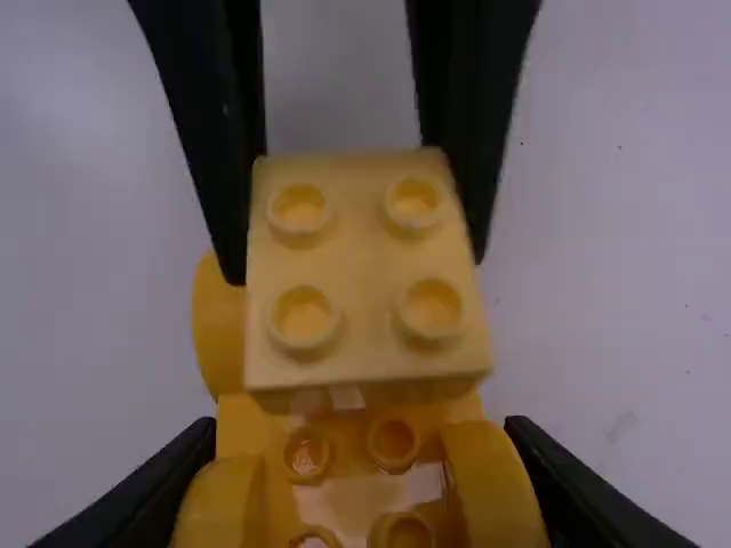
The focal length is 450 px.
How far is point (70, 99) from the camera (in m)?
0.166
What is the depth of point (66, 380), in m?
0.110
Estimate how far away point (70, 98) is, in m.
0.167
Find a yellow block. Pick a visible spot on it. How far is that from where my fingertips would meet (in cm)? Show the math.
Where the fingertips would meet: pixel (370, 443), depth ≈ 9.5 cm
Yellow block: pixel (367, 313), depth ≈ 5.9 cm
Forward = object depth - fingertip depth = 5.9 - 9.5 = -3.6 cm
Right of the fingertips ≈ -0.1 cm
Down from the fingertips ≈ -3.0 cm
Straight-line distance = √(forward² + right² + down²) = √((-3.6)² + (-0.1)² + (-3.0)²) = 4.7 cm
